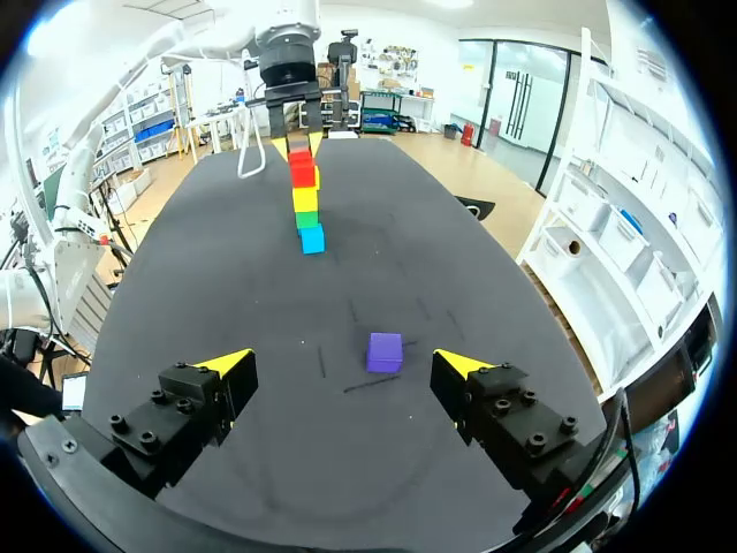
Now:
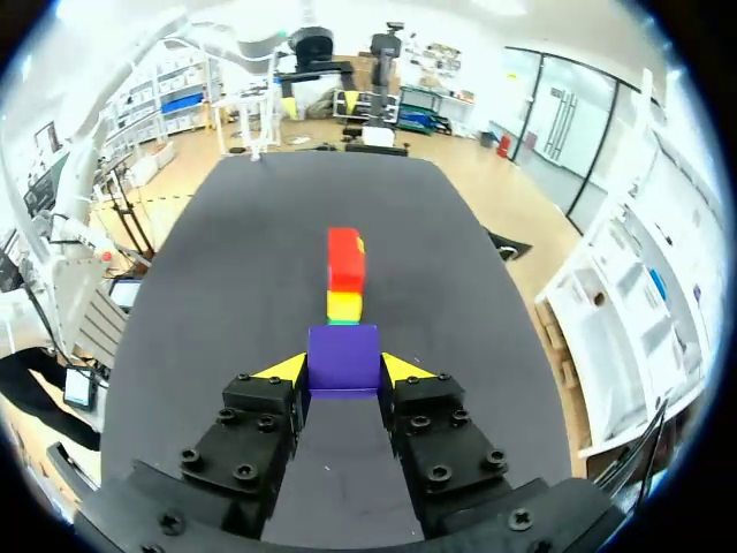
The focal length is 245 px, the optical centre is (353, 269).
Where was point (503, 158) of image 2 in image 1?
[468, 146]
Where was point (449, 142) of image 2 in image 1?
[414, 138]
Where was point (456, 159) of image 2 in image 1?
[422, 152]
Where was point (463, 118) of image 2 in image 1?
[425, 114]
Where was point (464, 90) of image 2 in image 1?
[423, 87]
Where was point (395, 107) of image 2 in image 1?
[358, 112]
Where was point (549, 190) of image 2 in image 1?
[517, 170]
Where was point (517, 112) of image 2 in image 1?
[476, 100]
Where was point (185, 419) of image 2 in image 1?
[174, 327]
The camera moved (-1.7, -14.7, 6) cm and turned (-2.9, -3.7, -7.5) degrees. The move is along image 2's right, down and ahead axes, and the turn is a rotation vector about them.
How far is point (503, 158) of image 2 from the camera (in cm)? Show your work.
In image 1: (468, 146)
Lens distortion: too large to triangulate
Depth by eye ≈ 316.5 cm
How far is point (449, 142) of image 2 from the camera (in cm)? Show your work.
In image 1: (414, 138)
Lens distortion: too large to triangulate
Depth by eye ≈ 315.8 cm
